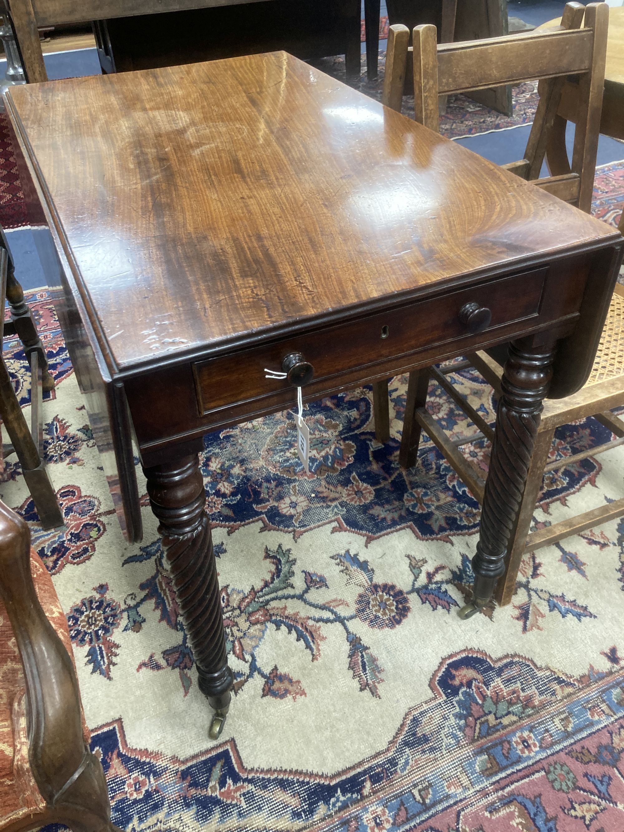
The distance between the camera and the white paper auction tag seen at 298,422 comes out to 1.04 m.
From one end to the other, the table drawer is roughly 0.44 m.
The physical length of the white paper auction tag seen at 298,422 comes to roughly 0.13 m.
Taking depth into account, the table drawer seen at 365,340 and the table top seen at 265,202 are 0.26 m apart.
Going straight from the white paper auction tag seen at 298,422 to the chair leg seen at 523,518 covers 0.54 m.
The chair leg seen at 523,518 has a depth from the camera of 1.40 m.
